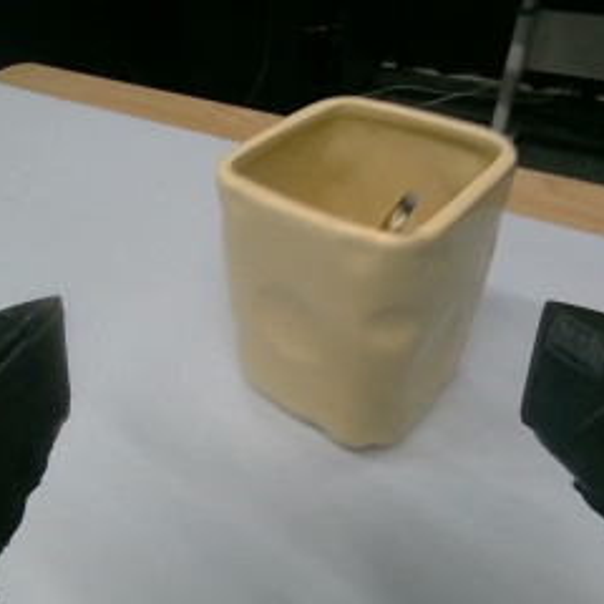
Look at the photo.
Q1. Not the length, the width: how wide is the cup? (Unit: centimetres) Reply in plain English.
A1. About 9.7 centimetres.

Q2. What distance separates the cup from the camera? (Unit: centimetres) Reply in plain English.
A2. 15.9 centimetres or so.

